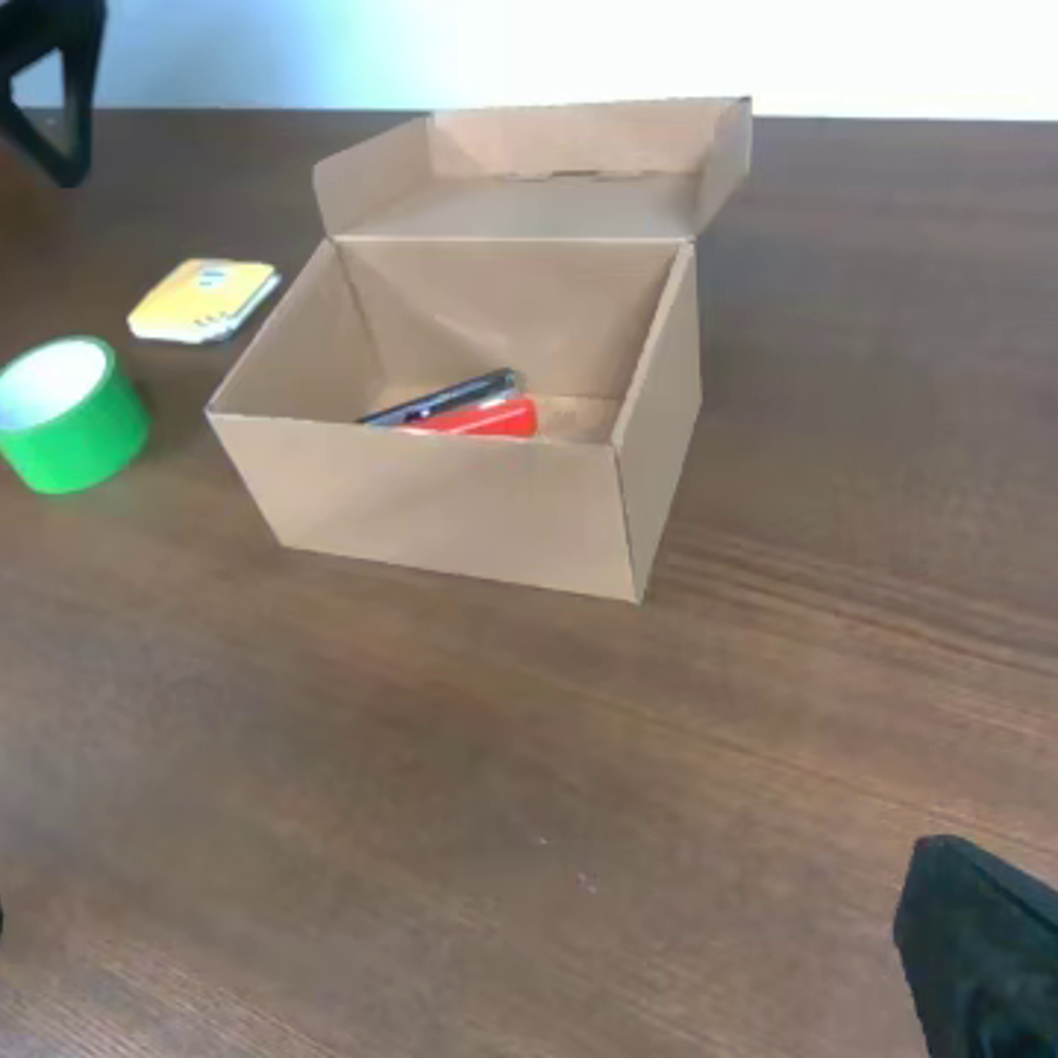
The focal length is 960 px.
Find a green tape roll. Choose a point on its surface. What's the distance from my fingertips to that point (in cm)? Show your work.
Where the fingertips would meet: pixel (448, 875), depth ≈ 9.5 cm
Green tape roll: pixel (63, 421), depth ≈ 54.9 cm
Ahead = object depth - fingertip depth = 54.9 - 9.5 = 45.4 cm
Right of the fingertips ≈ -22.3 cm
Down from the fingertips ≈ -9.5 cm
Distance = √(ahead² + right² + down²) = √(45.4² + (-22.3)² + (-9.5)²) = 51.5 cm
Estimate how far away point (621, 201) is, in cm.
50.6
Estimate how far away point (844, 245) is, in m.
0.566
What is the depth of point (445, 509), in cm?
42.5
